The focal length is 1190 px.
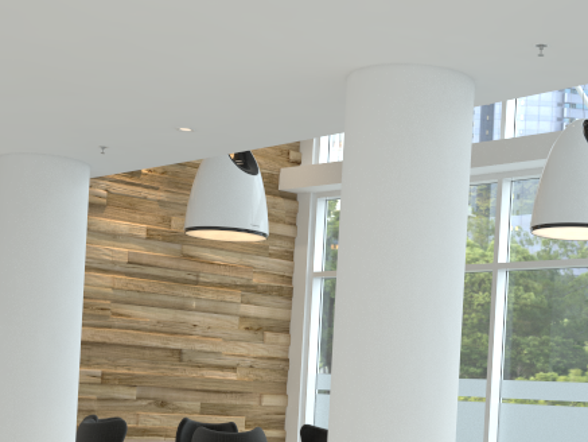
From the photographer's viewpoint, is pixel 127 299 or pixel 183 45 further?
pixel 127 299

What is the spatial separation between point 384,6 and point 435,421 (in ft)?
6.51

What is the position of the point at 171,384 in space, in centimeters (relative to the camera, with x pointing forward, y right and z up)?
(1534, -158, -210)

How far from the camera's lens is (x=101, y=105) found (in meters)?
7.30

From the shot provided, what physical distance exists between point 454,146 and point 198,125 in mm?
2166

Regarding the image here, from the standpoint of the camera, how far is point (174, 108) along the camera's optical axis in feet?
23.8

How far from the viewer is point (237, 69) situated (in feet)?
20.7

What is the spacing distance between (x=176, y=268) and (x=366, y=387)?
9933mm

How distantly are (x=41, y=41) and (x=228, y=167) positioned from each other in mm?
6352

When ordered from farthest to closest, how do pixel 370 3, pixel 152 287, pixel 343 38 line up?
pixel 152 287
pixel 343 38
pixel 370 3

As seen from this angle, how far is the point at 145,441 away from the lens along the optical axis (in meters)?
15.1

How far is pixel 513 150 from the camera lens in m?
14.0

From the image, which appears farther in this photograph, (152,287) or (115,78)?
(152,287)

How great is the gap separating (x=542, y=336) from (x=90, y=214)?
18.6 ft

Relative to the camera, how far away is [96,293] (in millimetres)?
14832

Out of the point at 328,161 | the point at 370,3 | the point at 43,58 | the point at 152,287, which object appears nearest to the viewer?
the point at 370,3

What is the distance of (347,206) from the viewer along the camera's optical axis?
19.9 ft

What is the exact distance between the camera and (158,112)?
7370 mm

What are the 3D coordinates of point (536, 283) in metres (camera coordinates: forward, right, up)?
(14.08, 2.87, -0.73)

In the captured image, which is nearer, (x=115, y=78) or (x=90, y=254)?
(x=115, y=78)

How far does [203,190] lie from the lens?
40.5ft

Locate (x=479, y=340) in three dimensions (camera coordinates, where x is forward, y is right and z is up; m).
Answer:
(14.57, 2.29, -1.45)

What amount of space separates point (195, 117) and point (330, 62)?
159 centimetres
